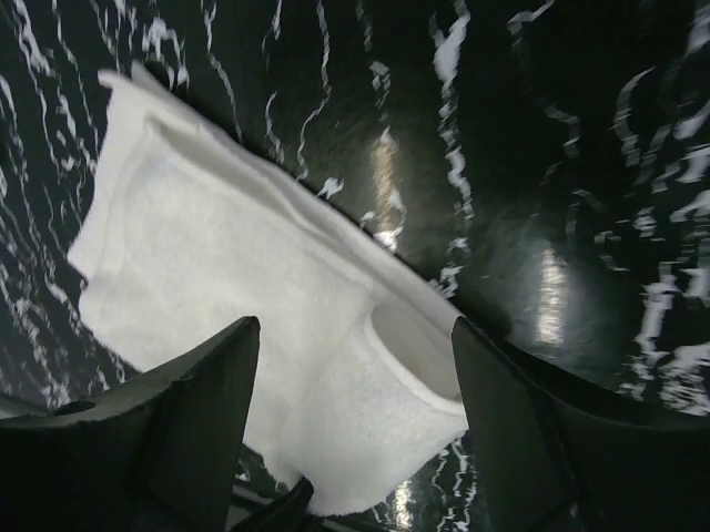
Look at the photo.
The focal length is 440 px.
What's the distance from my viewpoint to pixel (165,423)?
Looks like 7.9 cm.
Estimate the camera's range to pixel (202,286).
It's roughly 30.6 cm from the lens.
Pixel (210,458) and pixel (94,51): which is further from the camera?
That would be pixel (94,51).
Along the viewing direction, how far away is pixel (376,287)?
26.2 cm.
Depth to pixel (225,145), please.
Estimated at 27.3 cm.
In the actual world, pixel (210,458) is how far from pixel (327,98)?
About 20.4 cm.
